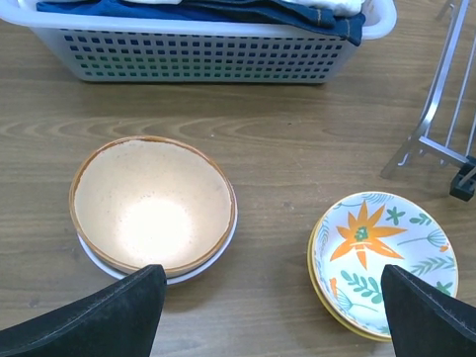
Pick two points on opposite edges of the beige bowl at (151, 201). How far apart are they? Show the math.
True size ≈ 11.0 cm
Opposite edges: (70, 198), (234, 213)
Size in the image = √((234 − 70)² + (213 − 198)²) = 165 px
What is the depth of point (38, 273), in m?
0.314
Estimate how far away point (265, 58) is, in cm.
37.7
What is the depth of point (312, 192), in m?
0.391
